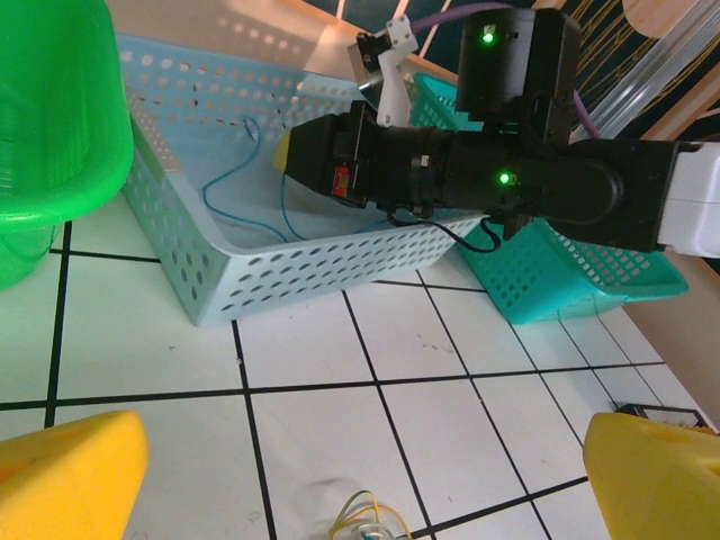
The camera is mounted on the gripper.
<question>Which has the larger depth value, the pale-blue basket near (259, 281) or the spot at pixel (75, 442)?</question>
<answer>The pale-blue basket near (259, 281)</answer>
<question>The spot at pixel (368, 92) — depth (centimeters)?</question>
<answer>33.4 centimeters</answer>
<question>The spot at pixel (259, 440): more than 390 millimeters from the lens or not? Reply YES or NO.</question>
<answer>NO</answer>
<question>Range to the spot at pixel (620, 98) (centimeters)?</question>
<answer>72.4 centimeters</answer>
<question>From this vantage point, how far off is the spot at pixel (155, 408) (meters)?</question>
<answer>0.238 meters</answer>
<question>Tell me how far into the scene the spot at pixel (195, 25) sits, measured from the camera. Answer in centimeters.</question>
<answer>46.7 centimeters</answer>
